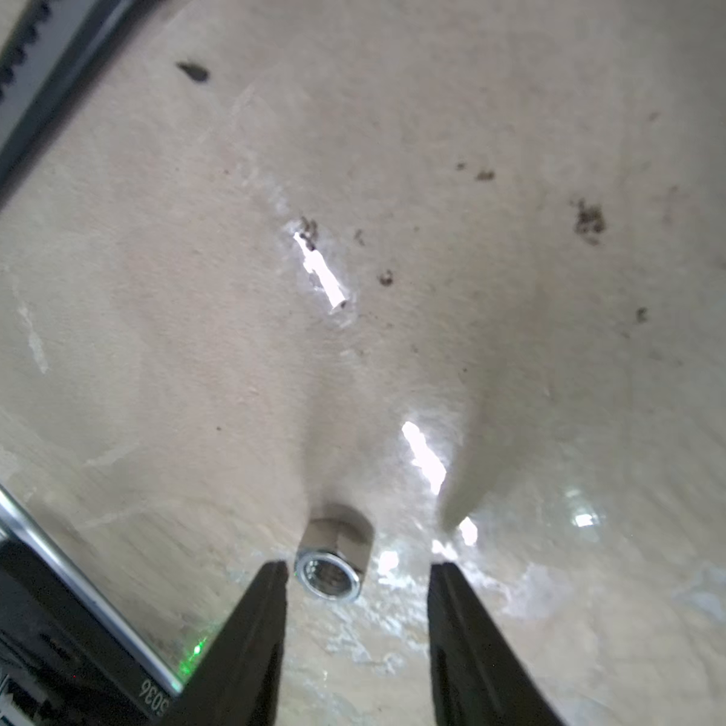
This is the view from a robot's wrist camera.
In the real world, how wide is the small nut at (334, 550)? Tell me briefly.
Side to side, the width of the small nut at (334, 550) is about 1.8 centimeters.

